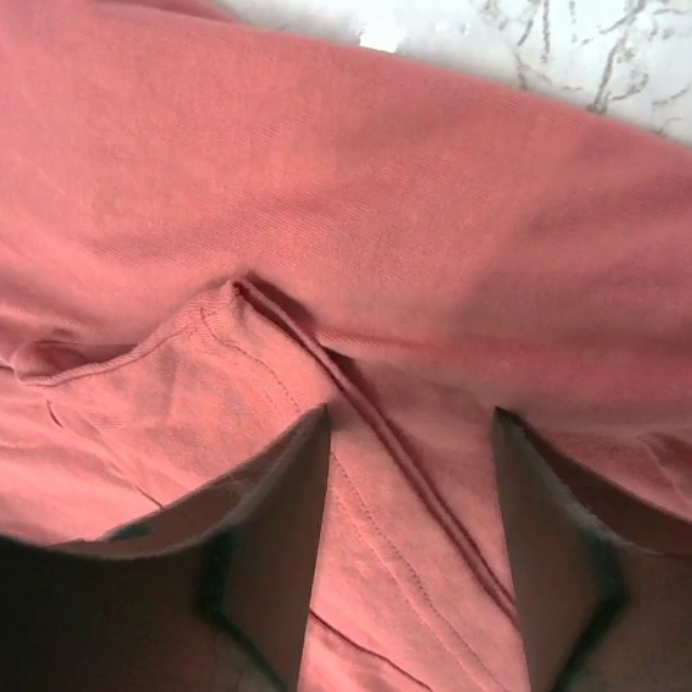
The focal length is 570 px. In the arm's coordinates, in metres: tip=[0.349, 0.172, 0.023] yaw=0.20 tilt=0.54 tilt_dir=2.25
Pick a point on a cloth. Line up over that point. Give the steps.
Cloth: pixel (232, 227)
Where the gripper would land: (412, 421)
Gap right in the picture ≈ -0.045 m
Gap up in the picture ≈ 0.050 m
Picture right, in the arm's axes = (cos(yaw), sin(yaw)) = (cos(0.20), sin(0.20)) = (0.980, 0.199)
Picture up, in the arm's axes = (-sin(yaw), cos(yaw)) = (-0.199, 0.980)
Move = gap right × picture right + gap up × picture up = -0.045 × (0.980, 0.199) + 0.050 × (-0.199, 0.980) = (-0.054, 0.040) m
Goal = tip + move = (0.349, 0.172) + (-0.054, 0.040) = (0.295, 0.212) m
Distance to move = √((-0.054)² + 0.040²) = 0.067 m
Lined up before moving (within 0.02 m)? 0.067 ≥ 0.02, so no
